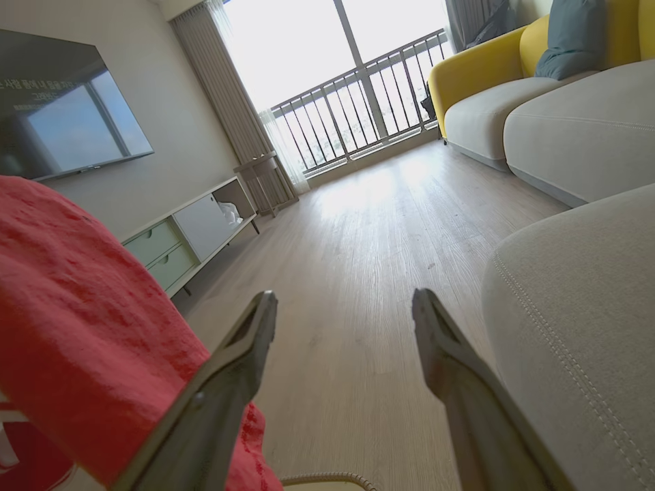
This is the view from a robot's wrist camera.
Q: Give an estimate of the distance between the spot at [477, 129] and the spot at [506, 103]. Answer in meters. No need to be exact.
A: 0.2 m.
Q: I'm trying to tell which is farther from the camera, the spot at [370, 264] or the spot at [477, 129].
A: The spot at [477, 129].
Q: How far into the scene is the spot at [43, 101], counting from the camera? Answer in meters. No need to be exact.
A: 1.6 m.
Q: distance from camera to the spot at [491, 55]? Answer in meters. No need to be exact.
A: 2.2 m.
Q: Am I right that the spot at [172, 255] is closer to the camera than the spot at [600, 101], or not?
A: No.
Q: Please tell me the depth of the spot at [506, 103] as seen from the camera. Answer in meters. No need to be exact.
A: 1.5 m.
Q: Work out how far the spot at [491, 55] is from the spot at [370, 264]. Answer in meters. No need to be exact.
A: 1.8 m.
